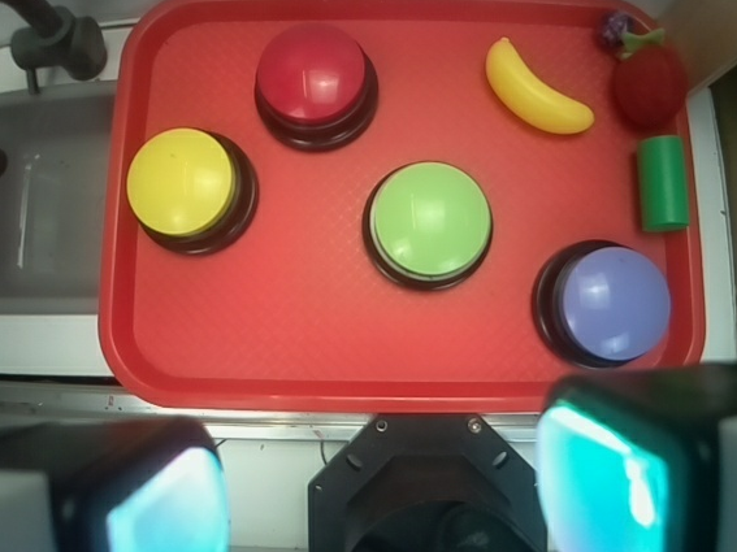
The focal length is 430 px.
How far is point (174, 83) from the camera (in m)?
0.309
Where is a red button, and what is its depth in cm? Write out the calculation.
Position in the image: (311, 68)
Opposite edges: (258, 74), (364, 74)
Apparent size = 364 - 258 = 106 px
Actual size ≈ 7.0 cm
Depth = focal length · actual size / apparent size = 430 · 7.0 / 106 = 28.4 cm
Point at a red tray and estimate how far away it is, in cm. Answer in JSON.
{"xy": [285, 321], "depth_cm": 28.8}
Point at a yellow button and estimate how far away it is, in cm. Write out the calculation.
Position in the image: (181, 173)
Opposite edges: (180, 129), (180, 235)
Apparent size = 235 - 129 = 106 px
Actual size ≈ 6.8 cm
Depth = focal length · actual size / apparent size = 430 · 6.8 / 106 = 27.6 cm
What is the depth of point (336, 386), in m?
0.281
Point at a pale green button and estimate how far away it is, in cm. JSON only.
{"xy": [429, 211], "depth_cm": 26.6}
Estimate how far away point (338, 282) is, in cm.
29.1
